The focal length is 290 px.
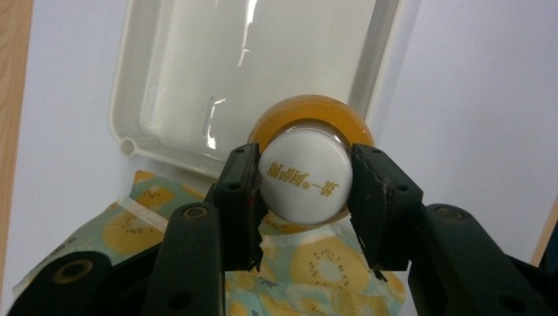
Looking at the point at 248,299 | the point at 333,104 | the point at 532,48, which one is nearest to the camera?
the point at 333,104

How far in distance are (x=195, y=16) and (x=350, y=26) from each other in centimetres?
13.5

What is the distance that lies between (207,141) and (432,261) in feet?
0.747

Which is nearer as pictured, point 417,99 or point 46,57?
point 417,99

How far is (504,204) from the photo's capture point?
0.233m

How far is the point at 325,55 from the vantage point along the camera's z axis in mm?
239

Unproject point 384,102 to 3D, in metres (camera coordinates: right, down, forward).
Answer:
(0.088, -0.047, 0.238)

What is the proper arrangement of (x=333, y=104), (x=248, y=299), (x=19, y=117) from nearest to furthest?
(x=333, y=104) < (x=248, y=299) < (x=19, y=117)

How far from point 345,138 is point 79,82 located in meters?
0.280

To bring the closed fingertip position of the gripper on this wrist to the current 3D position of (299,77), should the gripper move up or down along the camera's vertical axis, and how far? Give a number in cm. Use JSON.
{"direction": "up", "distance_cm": 7.7}

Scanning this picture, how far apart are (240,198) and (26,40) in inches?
14.45

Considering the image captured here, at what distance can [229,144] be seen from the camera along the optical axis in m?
0.261

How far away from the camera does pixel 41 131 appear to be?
0.289 meters

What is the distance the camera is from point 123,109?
0.804ft

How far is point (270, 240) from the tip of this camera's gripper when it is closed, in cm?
7.6

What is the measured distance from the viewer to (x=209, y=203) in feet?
0.267

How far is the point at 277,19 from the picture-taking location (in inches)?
9.49

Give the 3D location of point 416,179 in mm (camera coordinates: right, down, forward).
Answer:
(117, 18, 242)

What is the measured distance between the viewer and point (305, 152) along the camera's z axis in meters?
0.092

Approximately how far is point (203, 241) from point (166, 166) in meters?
0.228

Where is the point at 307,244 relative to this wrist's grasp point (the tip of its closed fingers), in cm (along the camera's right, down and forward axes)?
(0.8, 4.5, 6.2)

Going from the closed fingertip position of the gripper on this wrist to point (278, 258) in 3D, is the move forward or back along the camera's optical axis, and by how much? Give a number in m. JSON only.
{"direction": "forward", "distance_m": 0.061}

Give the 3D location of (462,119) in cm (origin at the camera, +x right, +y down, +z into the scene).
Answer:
(14.9, -3.2, 23.0)

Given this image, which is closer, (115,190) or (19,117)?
(115,190)

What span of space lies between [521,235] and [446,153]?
0.300ft

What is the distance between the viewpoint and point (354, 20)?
0.762 ft

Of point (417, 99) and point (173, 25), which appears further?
point (173, 25)
